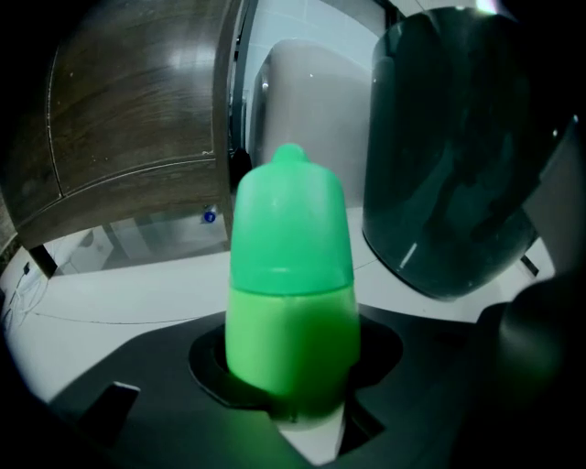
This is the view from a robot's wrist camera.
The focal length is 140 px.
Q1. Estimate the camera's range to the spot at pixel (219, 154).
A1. 0.183 metres.

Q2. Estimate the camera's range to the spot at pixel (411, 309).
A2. 0.214 metres.

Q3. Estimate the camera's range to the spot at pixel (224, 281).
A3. 0.237 metres.

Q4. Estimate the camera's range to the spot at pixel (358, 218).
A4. 0.517 metres.

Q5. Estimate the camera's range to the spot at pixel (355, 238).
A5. 0.405 metres.

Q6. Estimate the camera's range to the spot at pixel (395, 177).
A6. 0.228 metres.

